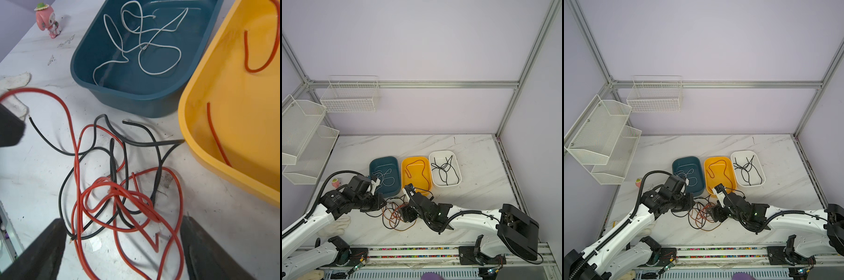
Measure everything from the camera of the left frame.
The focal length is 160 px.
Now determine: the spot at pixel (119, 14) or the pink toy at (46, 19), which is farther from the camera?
The pink toy at (46, 19).

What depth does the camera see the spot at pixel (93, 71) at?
9.5 inches.

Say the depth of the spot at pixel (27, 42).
14.8 inches.

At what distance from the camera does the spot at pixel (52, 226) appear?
3.1 inches.

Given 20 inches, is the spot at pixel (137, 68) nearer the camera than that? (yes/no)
Yes.

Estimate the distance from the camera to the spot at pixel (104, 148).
8.8 inches.

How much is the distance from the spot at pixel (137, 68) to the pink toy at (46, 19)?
9.8 inches.

